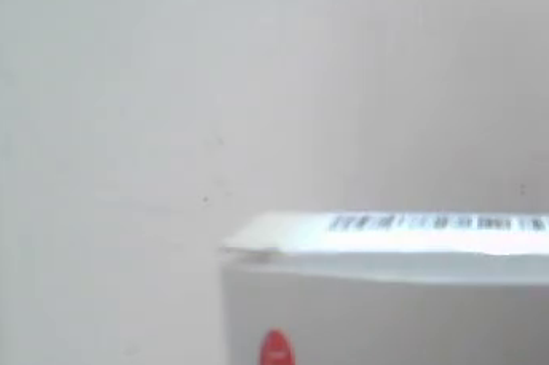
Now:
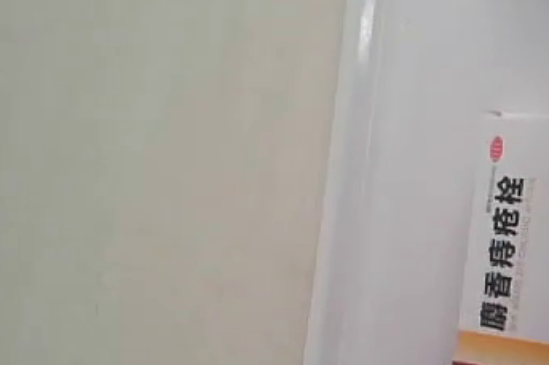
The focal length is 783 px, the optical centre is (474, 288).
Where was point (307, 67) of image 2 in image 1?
out of view
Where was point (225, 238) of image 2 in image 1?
out of view
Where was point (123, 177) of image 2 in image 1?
out of view
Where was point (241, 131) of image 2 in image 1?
out of view
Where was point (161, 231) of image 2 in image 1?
out of view
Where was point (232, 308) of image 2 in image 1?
out of view
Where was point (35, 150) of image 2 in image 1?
out of view
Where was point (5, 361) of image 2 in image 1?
out of view
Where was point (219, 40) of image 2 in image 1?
out of view
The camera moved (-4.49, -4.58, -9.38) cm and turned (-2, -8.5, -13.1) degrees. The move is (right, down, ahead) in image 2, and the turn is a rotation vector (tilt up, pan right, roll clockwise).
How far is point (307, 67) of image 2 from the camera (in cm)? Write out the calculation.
In image 1: out of view, so can't triangulate
Depth by eye ≈ 33.5 cm
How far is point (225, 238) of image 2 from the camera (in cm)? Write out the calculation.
In image 1: out of view, so can't triangulate
Depth by eye ≈ 34.9 cm
